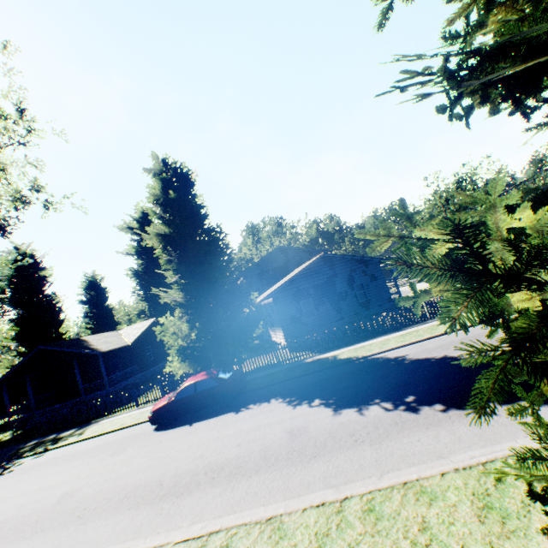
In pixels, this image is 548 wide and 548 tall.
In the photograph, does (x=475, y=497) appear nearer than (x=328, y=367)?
Yes

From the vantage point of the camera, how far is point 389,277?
74.1 m

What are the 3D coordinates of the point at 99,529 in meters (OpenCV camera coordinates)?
(-4.33, 6.35, 6.80)

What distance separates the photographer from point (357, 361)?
1370cm

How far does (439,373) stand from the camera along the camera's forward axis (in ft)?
31.0

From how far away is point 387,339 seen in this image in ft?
51.3

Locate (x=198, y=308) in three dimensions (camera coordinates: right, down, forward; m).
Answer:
(-4.83, 2.21, 17.47)

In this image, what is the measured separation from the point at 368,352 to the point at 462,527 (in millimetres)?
10522

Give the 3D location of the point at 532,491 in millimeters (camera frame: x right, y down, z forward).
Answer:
(2941, 2472, 3121)

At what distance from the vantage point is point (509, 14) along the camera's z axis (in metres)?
2.71

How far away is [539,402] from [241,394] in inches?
485

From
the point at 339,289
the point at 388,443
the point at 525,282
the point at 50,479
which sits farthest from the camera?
the point at 339,289

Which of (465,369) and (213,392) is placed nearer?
(465,369)

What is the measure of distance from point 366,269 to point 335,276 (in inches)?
122

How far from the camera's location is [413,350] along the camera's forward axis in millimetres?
12719

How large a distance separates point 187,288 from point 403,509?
1512 centimetres

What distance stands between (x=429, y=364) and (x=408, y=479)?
6.37 m

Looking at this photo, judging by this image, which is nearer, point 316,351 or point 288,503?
point 288,503

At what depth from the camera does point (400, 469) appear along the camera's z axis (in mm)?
5664

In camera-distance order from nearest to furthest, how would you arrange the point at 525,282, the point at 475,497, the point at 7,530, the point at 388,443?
1. the point at 525,282
2. the point at 475,497
3. the point at 388,443
4. the point at 7,530

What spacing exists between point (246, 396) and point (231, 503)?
764cm

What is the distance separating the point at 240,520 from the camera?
550 cm

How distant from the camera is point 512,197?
1614 millimetres
